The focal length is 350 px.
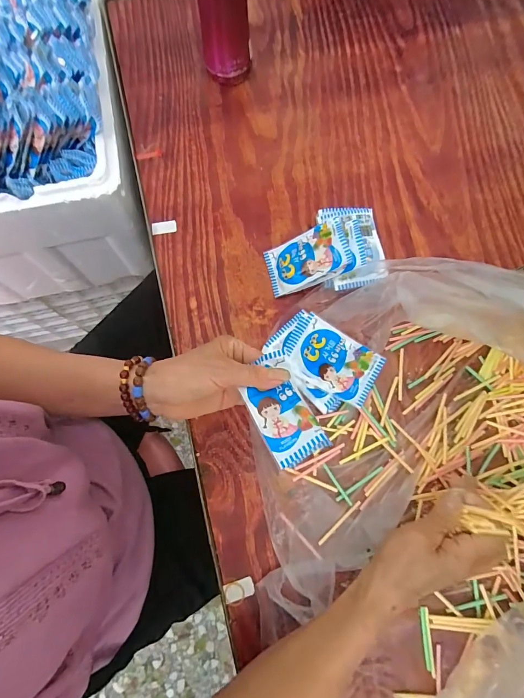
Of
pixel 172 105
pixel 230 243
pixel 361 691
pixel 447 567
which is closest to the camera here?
pixel 447 567

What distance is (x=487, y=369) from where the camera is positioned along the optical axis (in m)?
0.41

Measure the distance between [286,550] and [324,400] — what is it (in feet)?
0.52

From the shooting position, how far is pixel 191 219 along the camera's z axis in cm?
47.4

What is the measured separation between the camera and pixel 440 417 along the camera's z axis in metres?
0.40

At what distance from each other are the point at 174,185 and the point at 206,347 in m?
0.28

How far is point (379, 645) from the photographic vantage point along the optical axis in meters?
0.35

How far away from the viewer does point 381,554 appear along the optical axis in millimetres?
313

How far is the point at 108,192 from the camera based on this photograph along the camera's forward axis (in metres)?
0.46

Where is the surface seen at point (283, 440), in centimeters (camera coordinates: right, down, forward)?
(1.8, 7.5, 28.8)

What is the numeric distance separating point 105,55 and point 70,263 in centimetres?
31.7

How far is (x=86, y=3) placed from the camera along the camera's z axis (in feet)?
1.77

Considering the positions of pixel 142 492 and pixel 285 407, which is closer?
pixel 285 407

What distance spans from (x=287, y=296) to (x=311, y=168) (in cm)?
19.9

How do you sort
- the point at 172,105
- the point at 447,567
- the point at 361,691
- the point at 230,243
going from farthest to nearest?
the point at 172,105, the point at 230,243, the point at 361,691, the point at 447,567

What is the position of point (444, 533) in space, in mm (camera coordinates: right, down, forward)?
(165, 166, 312)

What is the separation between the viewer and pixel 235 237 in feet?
1.53

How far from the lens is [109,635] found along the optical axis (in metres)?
0.36

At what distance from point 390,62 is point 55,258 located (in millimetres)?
609

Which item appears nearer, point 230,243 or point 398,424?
point 398,424

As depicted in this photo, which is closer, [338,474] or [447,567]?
[447,567]

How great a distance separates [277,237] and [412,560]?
389 millimetres

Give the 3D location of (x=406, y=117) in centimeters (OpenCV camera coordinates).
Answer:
(21.6, -34.6, 51.8)
